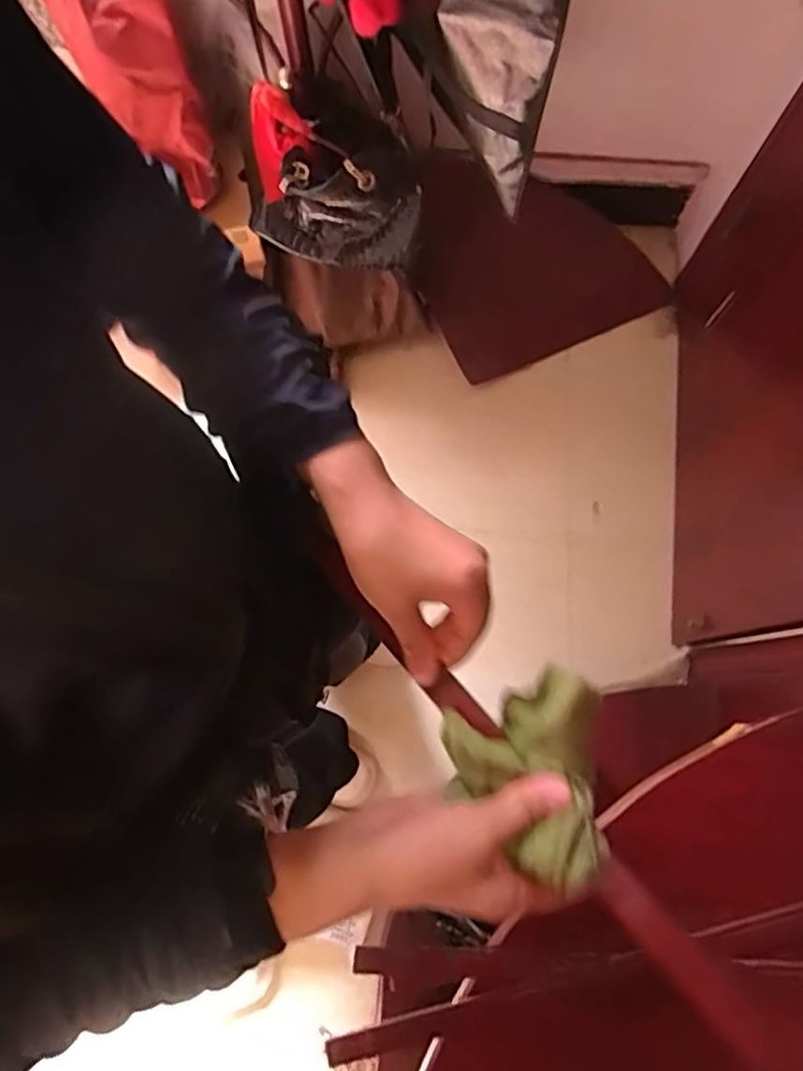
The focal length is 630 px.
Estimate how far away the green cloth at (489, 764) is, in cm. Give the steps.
Edge pixels: (551, 664), (551, 888)
Actual size ≈ 12.0 cm
Apparent size = 888 - 664 = 224 px
Distance = focal length × actual size / apparent size = 630 × 12.0 / 224 = 33.8 cm
